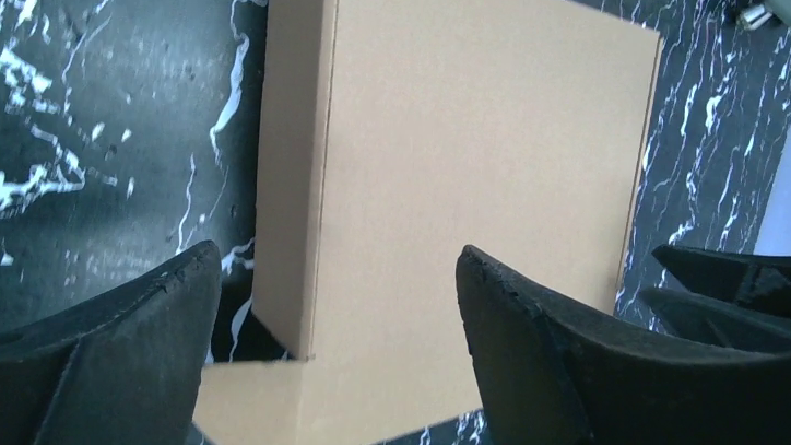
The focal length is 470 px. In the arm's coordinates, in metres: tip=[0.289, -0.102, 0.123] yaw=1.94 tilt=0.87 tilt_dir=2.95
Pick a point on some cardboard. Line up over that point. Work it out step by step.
Cardboard: at (453, 120)
Going straight down, the gripper lands at: (225, 198)
Error right in the image ≈ 0.092 m
Error up in the image ≈ 0.039 m
Image right, in the arm's axes = (cos(yaw), sin(yaw)) = (cos(1.94), sin(1.94)) = (-0.361, 0.933)
Image up, in the arm's axes = (-sin(yaw), cos(yaw)) = (-0.933, -0.361)
Move = error right · image right + error up · image up = 0.092 · (-0.361, 0.933) + 0.039 · (-0.933, -0.361) = (-0.070, 0.072) m
Target = tip + move = (0.289, -0.102) + (-0.070, 0.072) = (0.219, -0.030) m
Distance to move = √((-0.070)² + 0.072²) = 0.100 m
Lined up to begin with (within 0.02 m)? 0.100 ≥ 0.02, so no
